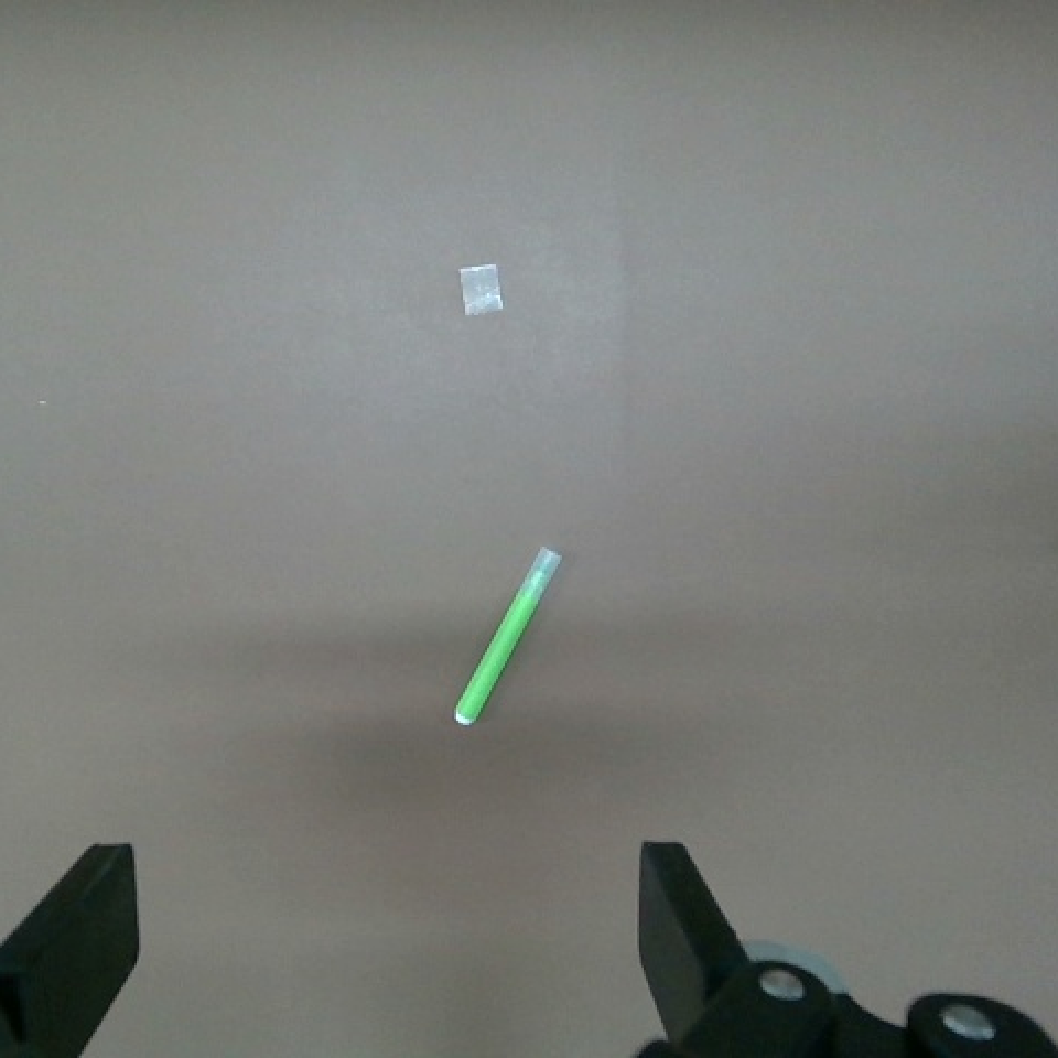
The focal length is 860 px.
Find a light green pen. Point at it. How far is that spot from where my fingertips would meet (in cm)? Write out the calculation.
Where the fingertips would meet: pixel (389, 861), depth ≈ 16.4 cm
Light green pen: pixel (527, 600), depth ≈ 56.5 cm
Forward = object depth - fingertip depth = 56.5 - 16.4 = 40.1 cm
Right of the fingertips ≈ 6.6 cm
Down from the fingertips ≈ -2.1 cm
Total distance = sqrt(forward^2 + right^2 + down^2) = sqrt(40.1^2 + 6.6^2 + (-2.1)^2) = 40.7 cm
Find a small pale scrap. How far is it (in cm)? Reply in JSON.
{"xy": [483, 276], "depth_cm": 55.1}
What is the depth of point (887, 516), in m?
0.56
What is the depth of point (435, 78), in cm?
53.7
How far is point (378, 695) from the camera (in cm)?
58.7
